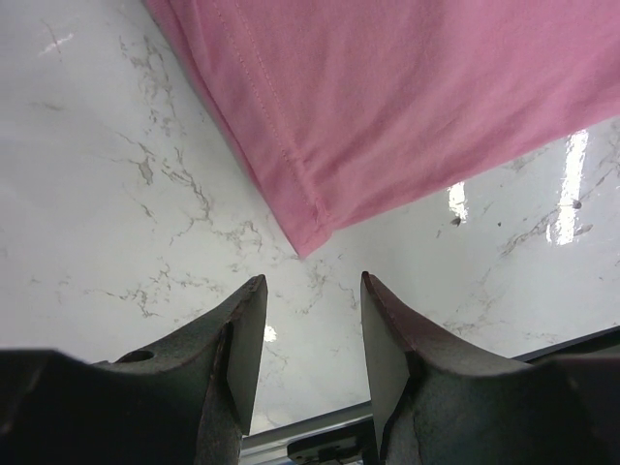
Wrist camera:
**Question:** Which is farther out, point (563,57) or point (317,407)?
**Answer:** Comparing point (317,407) and point (563,57), the more distant object is point (317,407).

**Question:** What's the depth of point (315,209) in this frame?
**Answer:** The estimated depth of point (315,209) from the camera is 18.5 cm.

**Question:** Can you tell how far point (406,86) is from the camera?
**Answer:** Seen from the camera, point (406,86) lies at a depth of 15.1 cm.

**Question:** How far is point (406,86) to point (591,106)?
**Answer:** The 3D distance between point (406,86) and point (591,106) comes to 8.9 cm.

